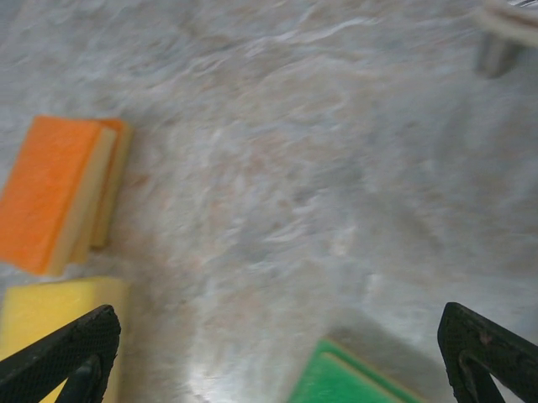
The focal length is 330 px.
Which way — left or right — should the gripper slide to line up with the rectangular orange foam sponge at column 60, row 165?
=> left
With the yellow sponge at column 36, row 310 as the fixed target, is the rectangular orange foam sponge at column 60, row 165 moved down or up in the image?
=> down
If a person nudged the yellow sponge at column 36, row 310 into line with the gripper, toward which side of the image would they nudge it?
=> right
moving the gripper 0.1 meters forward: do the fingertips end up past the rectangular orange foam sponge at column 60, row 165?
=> No
